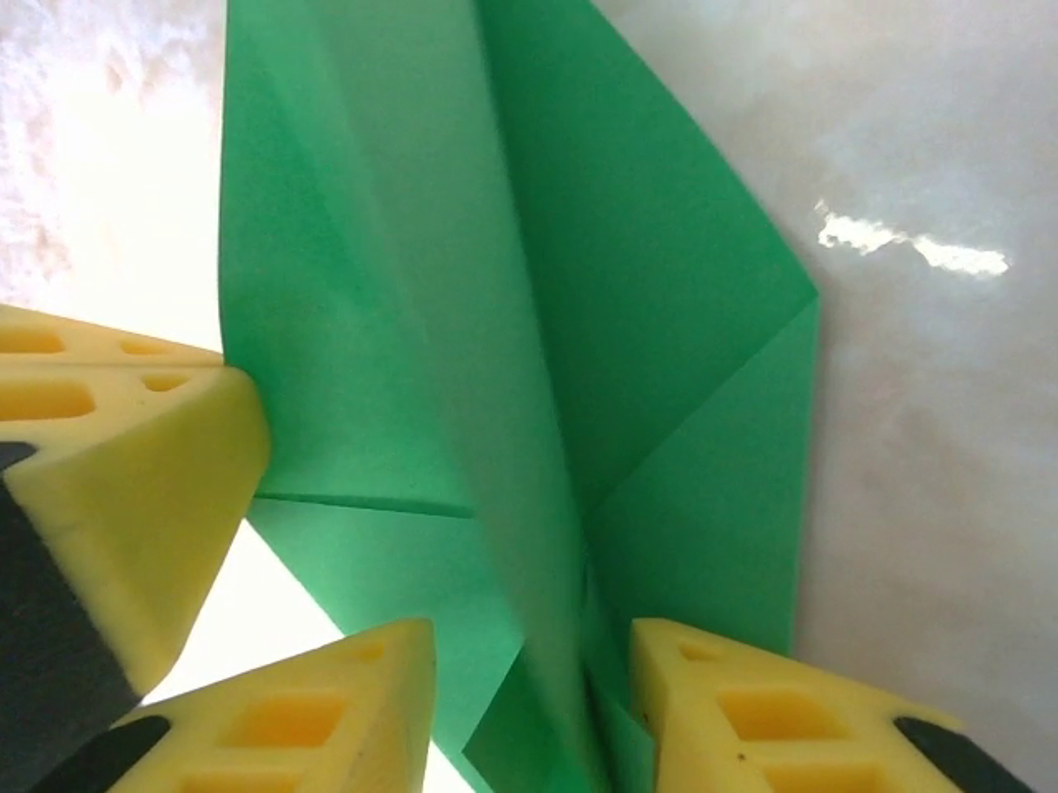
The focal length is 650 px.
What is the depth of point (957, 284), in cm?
6.7
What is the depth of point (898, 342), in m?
0.071
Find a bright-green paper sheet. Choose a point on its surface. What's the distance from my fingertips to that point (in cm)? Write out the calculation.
Where the fingertips would meet: pixel (534, 649), depth ≈ 9.3 cm
Bright-green paper sheet: pixel (519, 321), depth ≈ 8.9 cm
Ahead = object depth - fingertip depth = 8.9 - 9.3 = -0.4 cm
Right of the fingertips ≈ -0.2 cm
Down from the fingertips ≈ -4.7 cm
Distance = √(ahead² + right² + down²) = √((-0.4)² + (-0.2)² + (-4.7)²) = 4.7 cm
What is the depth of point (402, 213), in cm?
7.6
